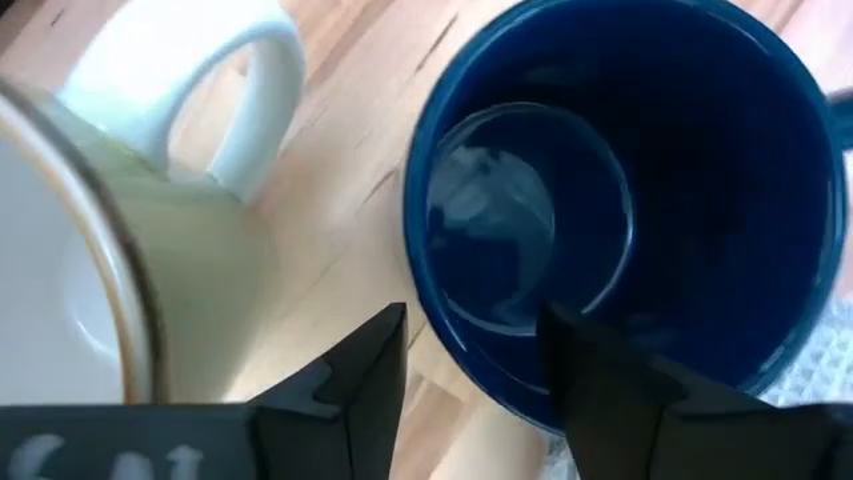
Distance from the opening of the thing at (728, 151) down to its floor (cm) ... 7.2 cm
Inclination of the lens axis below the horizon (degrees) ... 82 deg
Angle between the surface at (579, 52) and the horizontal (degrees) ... 84 deg
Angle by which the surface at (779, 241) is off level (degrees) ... 82 deg
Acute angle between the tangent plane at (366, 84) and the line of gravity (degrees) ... 90 deg
